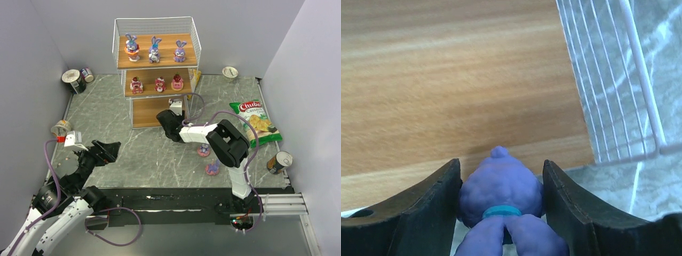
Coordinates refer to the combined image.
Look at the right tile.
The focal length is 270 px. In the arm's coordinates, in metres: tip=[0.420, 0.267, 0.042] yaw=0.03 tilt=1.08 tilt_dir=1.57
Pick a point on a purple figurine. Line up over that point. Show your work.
Purple figurine: at (501, 196)
Where the gripper would land: (501, 167)
Error right in the image ~ 0.000 m
Error up in the image ~ -0.015 m
Image right, in the arm's axes = (cos(yaw), sin(yaw)) = (cos(0.03), sin(0.03)) = (1.000, 0.030)
Image up, in the arm's axes = (-sin(yaw), cos(yaw)) = (-0.030, 1.000)
Move = error right * image right + error up * image up = 0.000 * (1.000, 0.030) + (-0.015) * (-0.030, 1.000) = (0.000, -0.015) m
Goal = tip + move = (0.420, 0.267) + (0.000, -0.015) = (0.420, 0.252) m
Length of the move = sqrt(0.000**2 + (-0.015)**2) = 0.015 m
Already lined up (within 0.02 m)? 0.015 < 0.02, so yes
